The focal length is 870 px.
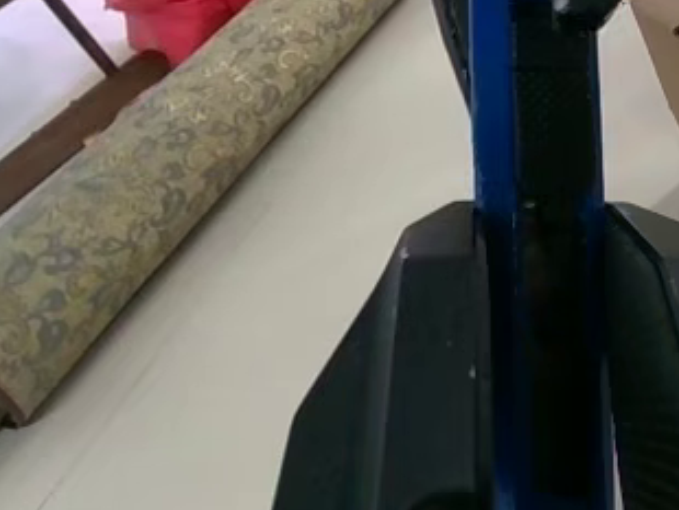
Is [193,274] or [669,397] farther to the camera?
[193,274]

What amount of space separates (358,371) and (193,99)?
335 mm

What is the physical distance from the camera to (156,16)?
0.547 meters

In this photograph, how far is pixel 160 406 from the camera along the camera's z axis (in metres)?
0.318

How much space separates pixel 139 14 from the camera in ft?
1.829

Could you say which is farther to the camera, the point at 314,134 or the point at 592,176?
the point at 314,134

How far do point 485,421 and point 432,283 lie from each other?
1.5 centimetres

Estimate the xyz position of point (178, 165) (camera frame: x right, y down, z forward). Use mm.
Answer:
(-65, -38, 371)

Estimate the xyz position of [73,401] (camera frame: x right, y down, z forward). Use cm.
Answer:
(-9.8, 5.4, 34.7)

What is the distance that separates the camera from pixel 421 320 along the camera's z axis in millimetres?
70

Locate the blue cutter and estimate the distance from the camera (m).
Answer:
[524,202], 0.086 m

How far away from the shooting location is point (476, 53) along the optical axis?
8.8 centimetres

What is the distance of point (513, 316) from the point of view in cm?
8.6

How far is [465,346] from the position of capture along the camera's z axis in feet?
0.220

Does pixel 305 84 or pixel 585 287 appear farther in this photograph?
pixel 305 84

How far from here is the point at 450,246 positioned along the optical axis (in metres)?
0.080
